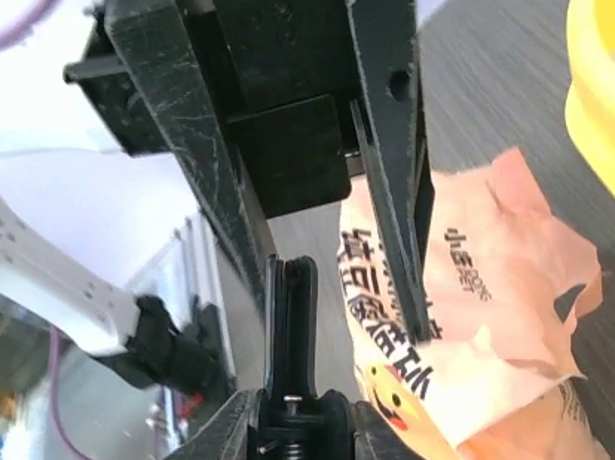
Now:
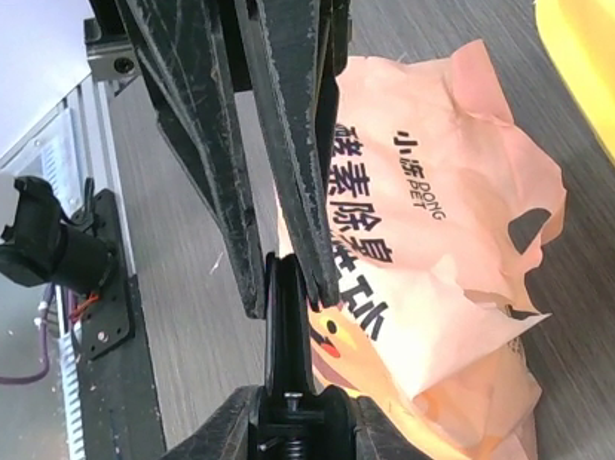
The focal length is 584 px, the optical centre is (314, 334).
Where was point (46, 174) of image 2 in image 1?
[160, 292]
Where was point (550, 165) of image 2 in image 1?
[586, 245]
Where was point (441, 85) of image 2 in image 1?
[486, 188]
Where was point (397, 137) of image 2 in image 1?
[447, 234]
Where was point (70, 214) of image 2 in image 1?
[179, 326]
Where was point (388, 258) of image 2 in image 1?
[438, 336]
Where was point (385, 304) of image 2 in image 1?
[430, 368]
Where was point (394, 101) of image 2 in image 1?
[443, 205]
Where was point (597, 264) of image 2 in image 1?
out of view
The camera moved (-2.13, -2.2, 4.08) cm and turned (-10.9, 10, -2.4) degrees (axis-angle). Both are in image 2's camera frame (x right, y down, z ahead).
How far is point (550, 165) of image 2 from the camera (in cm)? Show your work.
Match in image 1: (586, 245)
Lens distortion: small
Corrected for the turn = (586, 245) rotated by (10.9, -10, 2.4) degrees = (485, 145)
Parallax in x = 485 − 550 = -65 px
Pixels from centre = 485 − 314 = 171 px
Depth = (focal length × move right − pixels from centre × move ahead) ÷ parallax = (584 × (-2.13) − 171 × 4.08) ÷ (-65) = (-1243.92 − 697.68) ÷ (-65) = -1941.6 ÷ (-65) = 29.9 cm
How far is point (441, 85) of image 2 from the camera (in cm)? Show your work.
Match in image 1: (486, 188)
Lens distortion: small
Corrected for the turn = (486, 188) rotated by (10.9, -10, 2.4) degrees = (395, 76)
Parallax in x = 395 − 441 = -46 px
Pixels from centre = 395 − 314 = 81 px
Depth = (focal length × move right − pixels from centre × move ahead) ÷ parallax = (584 × (-2.13) − 81 × 4.08) ÷ (-46) = (-1243.92 − 330.48) ÷ (-46) = -1574.4 ÷ (-46) = 34.2 cm
